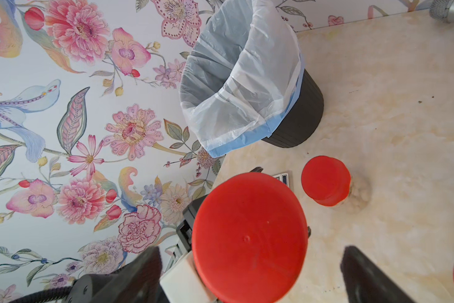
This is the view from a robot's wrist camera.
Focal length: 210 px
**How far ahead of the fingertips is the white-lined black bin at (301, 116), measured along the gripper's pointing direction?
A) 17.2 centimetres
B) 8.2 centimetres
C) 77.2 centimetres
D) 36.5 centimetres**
D

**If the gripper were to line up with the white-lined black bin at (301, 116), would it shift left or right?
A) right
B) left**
A

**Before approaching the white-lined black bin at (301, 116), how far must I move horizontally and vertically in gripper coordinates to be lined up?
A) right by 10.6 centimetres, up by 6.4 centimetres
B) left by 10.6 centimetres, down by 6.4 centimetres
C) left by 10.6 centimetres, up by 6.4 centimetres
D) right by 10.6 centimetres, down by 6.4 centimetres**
D

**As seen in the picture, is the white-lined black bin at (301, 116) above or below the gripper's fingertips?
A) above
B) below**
A

